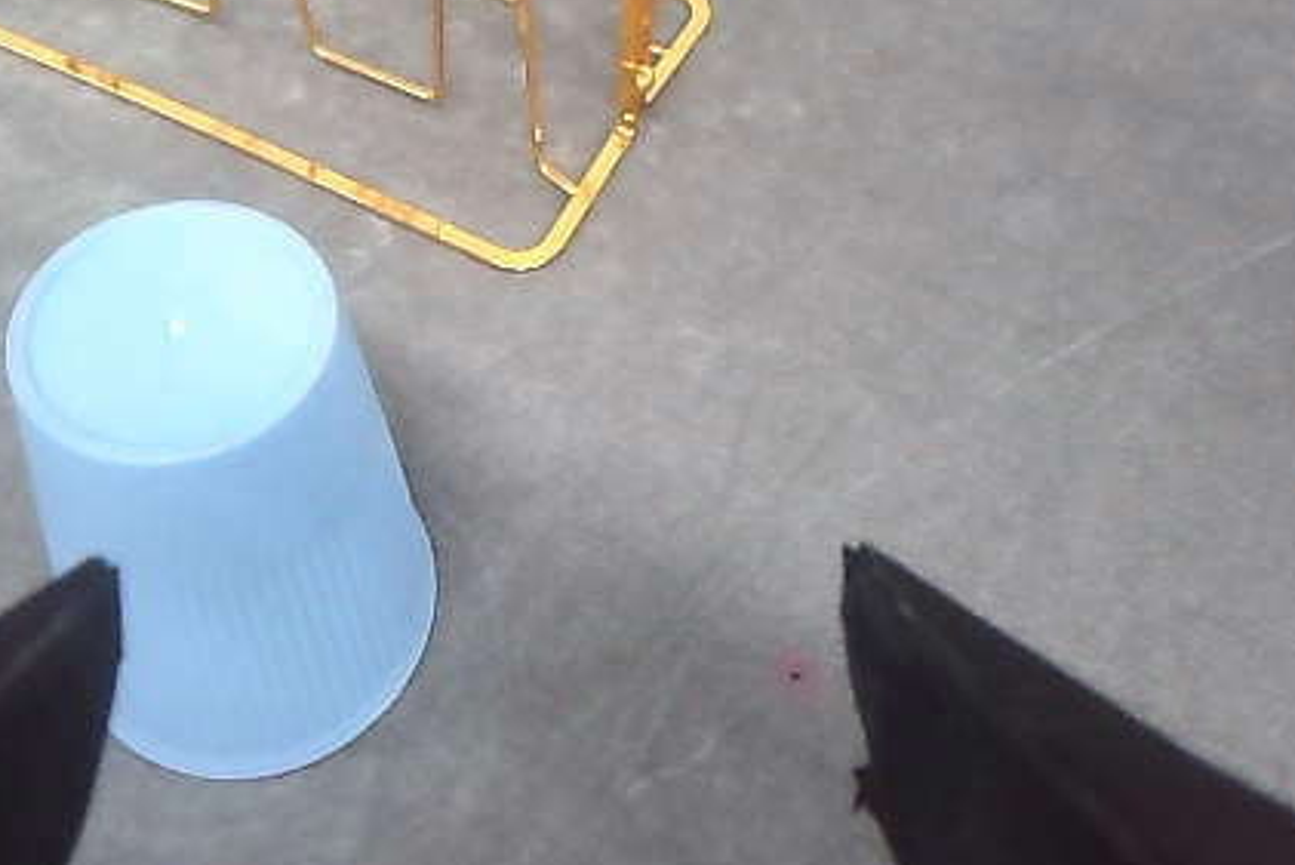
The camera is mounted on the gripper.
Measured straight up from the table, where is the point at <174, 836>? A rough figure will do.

Its height is 0 cm.

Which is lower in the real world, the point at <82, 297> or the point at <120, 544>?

It's the point at <120, 544>.

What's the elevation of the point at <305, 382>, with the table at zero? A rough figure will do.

Its height is 10 cm.

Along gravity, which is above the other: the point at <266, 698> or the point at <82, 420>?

It's the point at <82, 420>.

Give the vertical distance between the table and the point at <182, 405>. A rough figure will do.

Its height is 11 cm.

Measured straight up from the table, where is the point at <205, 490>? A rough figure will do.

It's 10 cm up.

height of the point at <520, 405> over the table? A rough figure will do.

It's 0 cm up.

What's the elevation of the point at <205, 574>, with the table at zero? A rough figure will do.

Its height is 8 cm.

